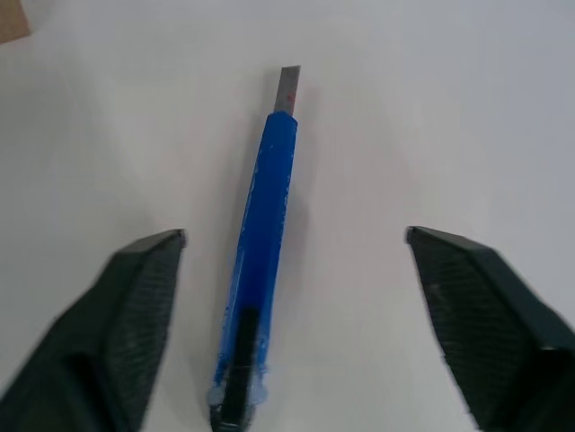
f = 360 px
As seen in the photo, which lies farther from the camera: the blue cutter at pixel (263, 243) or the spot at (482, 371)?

The blue cutter at pixel (263, 243)

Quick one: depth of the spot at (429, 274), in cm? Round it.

~9 centimetres

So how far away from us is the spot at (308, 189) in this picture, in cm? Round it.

~15 centimetres

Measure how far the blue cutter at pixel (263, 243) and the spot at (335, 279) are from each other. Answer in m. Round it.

~0.03 metres

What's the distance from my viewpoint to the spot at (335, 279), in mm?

~134 millimetres

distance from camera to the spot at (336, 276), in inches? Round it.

~5 inches

